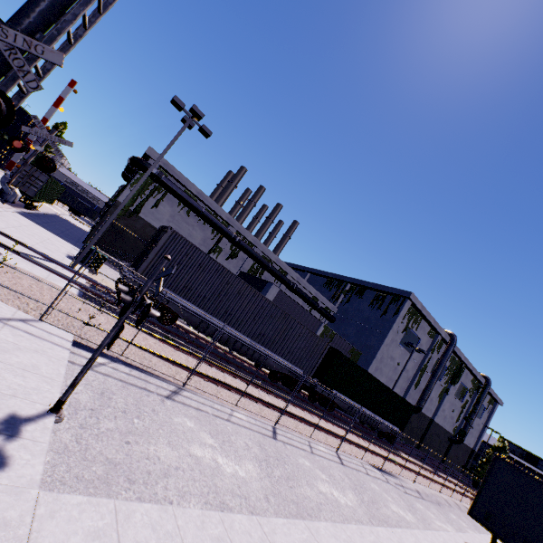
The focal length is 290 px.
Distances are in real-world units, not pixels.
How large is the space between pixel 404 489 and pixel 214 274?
49.0 ft

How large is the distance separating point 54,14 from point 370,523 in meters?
14.7

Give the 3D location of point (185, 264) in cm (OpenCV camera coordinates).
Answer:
(-397, -30, 1362)

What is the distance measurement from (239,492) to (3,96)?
861 centimetres

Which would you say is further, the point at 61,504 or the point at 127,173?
the point at 127,173

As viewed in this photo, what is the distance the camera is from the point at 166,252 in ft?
43.0

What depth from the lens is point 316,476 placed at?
8830mm

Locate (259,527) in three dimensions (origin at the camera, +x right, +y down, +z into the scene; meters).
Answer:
(-0.19, 4.17, 4.61)

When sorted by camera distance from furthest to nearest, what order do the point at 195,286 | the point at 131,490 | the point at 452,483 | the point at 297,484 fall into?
the point at 452,483
the point at 195,286
the point at 297,484
the point at 131,490

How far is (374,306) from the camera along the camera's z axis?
38.1 meters

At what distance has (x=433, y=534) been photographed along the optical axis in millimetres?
9635

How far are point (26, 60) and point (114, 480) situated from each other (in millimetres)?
7365

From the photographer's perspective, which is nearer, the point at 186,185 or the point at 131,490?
the point at 131,490

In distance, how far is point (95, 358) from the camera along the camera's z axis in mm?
4479

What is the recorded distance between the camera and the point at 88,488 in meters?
4.03

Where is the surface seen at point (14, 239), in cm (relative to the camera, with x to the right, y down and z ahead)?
(-1055, -130, 1219)

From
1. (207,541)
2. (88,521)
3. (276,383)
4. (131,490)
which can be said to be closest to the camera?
(88,521)

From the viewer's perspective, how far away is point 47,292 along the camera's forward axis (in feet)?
28.5

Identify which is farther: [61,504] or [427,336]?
[427,336]

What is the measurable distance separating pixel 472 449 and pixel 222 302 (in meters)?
64.2

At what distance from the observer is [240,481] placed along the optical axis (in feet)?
20.6

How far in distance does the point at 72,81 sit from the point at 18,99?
36.5ft

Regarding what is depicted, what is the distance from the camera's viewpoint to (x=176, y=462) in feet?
18.3
